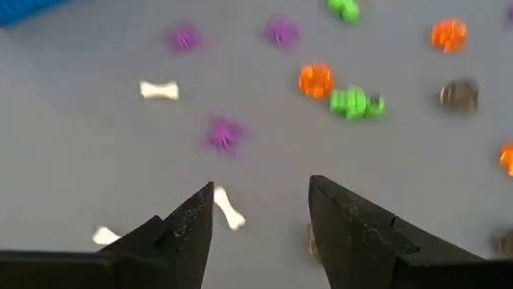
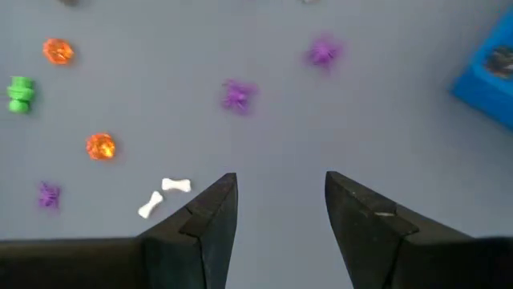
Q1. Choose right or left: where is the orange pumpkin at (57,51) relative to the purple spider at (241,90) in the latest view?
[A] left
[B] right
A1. A

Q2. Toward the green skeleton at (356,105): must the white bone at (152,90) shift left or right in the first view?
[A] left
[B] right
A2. B

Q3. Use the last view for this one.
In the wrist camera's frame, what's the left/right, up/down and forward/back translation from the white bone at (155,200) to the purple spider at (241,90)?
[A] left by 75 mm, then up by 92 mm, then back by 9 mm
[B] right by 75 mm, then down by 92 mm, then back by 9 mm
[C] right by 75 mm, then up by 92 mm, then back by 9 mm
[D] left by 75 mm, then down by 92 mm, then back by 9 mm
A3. C

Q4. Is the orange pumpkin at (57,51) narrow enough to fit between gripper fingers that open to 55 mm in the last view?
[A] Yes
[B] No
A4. A

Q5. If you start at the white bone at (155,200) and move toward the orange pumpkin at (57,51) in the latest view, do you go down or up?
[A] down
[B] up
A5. B

